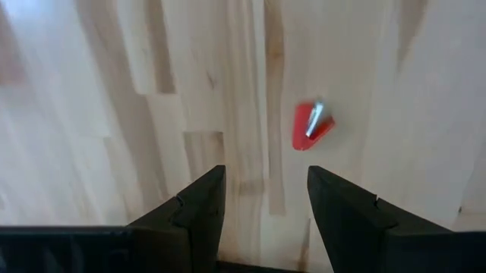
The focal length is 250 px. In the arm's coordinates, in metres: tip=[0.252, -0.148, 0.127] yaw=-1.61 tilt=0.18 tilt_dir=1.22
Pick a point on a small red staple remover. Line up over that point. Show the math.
Small red staple remover: pixel (311, 126)
Going straight down, the gripper lands at: (279, 119)
Offset right in the picture: about 0.029 m
Offset up in the picture: about -0.005 m
Picture right, in the arm's axes = (cos(yaw), sin(yaw)) = (cos(-1.61), sin(-1.61)) = (-0.039, -0.999)
Picture up, in the arm's axes = (-sin(yaw), cos(yaw)) = (0.999, -0.039)
Move = offset right * picture right + offset up * picture up = 0.029 * (-0.039, -0.999) + (-0.005) * (0.999, -0.039) = (-0.006, -0.029) m
New position = tip + move = (0.252, -0.148) + (-0.006, -0.029) = (0.246, -0.177) m
Length of the move = sqrt((-0.006)^2 + (-0.029)^2) = 0.030 m
Lined up before the move (within 0.02 m)? 0.030 >= 0.02, so no
